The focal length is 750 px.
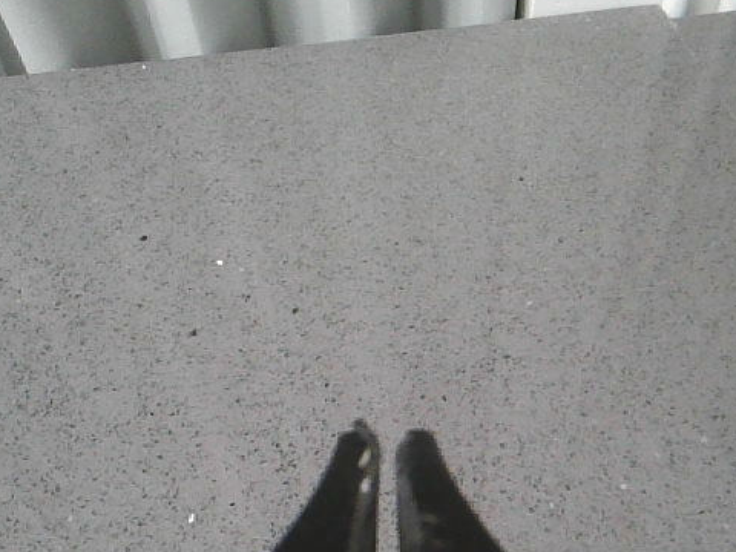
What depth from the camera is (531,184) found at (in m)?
0.50

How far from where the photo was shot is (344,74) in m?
0.61

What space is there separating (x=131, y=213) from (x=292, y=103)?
0.15m

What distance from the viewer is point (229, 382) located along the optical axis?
0.42m

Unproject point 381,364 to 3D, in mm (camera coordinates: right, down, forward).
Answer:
(7, 49, 417)

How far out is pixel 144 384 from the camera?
1.377ft

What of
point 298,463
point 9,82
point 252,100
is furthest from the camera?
point 9,82

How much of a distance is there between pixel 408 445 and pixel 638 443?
0.30 m

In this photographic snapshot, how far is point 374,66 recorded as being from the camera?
0.61 m

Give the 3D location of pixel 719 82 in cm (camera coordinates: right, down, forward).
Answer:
(26.4, -14.6, 56.4)

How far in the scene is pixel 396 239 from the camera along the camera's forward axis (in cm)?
48.0

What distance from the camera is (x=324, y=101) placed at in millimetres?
586

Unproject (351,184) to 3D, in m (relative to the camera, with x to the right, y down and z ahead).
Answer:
(-0.011, -0.063, 0.519)

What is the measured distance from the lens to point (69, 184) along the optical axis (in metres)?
0.54

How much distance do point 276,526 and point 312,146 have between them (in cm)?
28.7

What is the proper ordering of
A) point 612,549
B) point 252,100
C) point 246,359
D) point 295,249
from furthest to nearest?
point 252,100 → point 295,249 → point 246,359 → point 612,549

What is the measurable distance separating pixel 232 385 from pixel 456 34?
376 millimetres

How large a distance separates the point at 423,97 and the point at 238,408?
295 mm

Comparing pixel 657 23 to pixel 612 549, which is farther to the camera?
pixel 657 23

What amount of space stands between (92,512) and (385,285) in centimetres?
20.0

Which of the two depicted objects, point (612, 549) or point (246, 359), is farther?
point (246, 359)

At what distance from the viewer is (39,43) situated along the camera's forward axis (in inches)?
24.67
